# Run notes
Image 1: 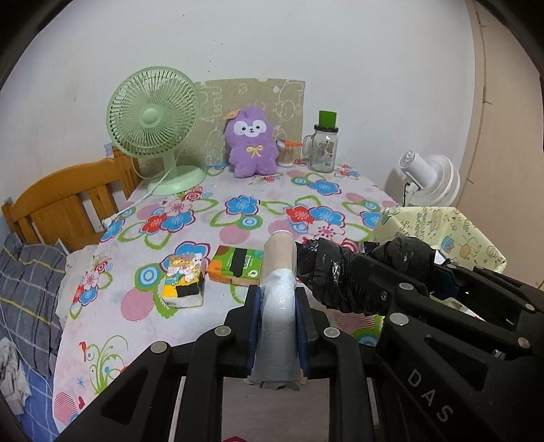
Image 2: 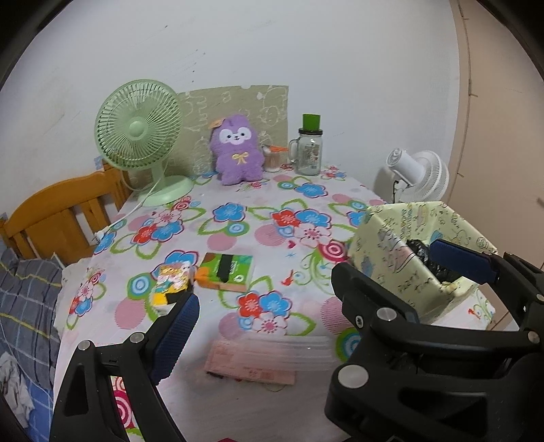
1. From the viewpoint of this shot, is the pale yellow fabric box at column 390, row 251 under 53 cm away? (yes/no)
Yes
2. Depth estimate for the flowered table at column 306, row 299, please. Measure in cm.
26.6 cm
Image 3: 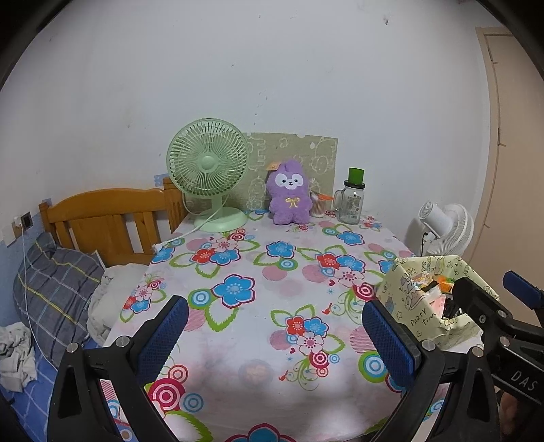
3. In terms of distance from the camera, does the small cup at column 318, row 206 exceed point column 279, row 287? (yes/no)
Yes
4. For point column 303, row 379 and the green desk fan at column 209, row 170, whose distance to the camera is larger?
The green desk fan at column 209, row 170
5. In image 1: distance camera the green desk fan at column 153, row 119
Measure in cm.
33.0 cm
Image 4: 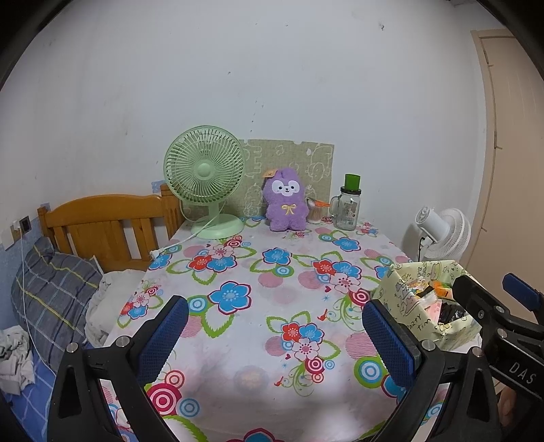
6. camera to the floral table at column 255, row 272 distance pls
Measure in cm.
46.9 cm
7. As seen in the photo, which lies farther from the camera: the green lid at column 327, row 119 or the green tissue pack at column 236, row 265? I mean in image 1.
The green lid
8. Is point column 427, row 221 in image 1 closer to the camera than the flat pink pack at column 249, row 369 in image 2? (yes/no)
No
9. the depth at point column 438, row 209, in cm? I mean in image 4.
86.5 cm
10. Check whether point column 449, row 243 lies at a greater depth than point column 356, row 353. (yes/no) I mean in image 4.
Yes
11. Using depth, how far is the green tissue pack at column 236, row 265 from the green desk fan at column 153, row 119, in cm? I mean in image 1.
35.1 cm
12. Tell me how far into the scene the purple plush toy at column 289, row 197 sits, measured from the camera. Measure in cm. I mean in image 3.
65.1 cm
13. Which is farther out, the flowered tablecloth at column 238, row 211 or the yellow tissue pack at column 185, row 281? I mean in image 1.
The flowered tablecloth
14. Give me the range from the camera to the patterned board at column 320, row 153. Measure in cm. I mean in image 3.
71.8 cm
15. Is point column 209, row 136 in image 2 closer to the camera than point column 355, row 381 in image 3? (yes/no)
No
